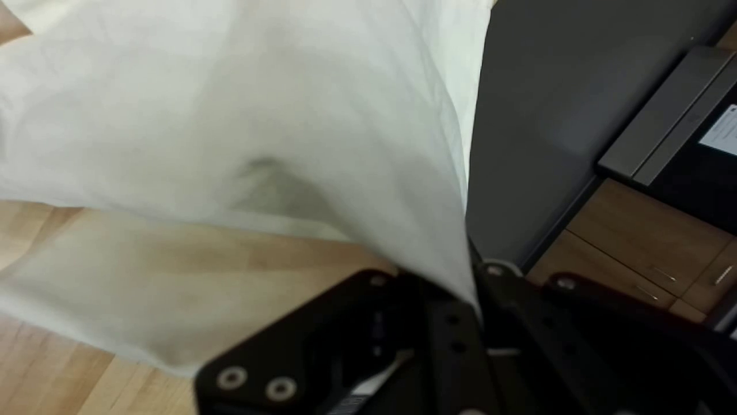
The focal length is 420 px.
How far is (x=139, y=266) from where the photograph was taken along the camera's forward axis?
0.24m

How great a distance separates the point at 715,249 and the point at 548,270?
2.164 feet

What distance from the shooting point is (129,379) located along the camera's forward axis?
0.31m

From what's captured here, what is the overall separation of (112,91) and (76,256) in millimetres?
95

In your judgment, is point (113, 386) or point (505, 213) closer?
point (113, 386)

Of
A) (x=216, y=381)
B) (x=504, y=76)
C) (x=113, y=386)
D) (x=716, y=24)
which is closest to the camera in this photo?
(x=216, y=381)

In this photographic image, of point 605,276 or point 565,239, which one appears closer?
point 605,276

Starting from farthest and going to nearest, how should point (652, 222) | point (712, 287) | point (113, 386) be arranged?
point (652, 222), point (712, 287), point (113, 386)

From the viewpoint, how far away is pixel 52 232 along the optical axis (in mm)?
239

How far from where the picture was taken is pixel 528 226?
2.07 metres

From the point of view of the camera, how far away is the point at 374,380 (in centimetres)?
11.8

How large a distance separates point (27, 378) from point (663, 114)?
2.42 metres

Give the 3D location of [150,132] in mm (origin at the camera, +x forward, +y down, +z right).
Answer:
(208, -37, -107)

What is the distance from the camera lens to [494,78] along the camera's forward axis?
59.53 inches

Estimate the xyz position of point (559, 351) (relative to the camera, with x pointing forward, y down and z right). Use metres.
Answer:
(0.086, 0.029, 0.039)

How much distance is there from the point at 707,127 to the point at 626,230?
556mm

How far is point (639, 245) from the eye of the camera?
1.89m

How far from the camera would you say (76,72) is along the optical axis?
201mm

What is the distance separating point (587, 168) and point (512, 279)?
224.6cm

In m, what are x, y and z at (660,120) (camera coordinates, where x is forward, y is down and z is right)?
(1.995, -0.410, 1.379)

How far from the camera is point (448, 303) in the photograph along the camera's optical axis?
102mm

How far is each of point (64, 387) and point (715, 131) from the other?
7.693 ft
